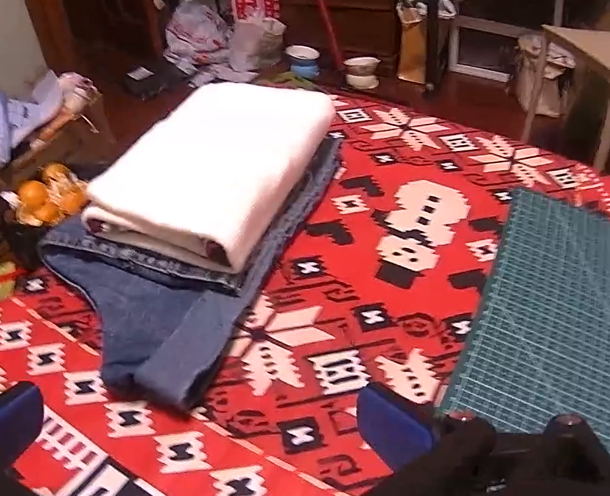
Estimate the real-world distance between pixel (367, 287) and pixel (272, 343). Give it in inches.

roughly 3.5 in

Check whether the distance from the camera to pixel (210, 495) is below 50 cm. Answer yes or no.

yes

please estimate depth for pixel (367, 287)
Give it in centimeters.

roughly 37.3 cm

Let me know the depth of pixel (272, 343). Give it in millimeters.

roughly 335 mm

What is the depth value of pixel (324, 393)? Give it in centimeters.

roughly 30.6 cm

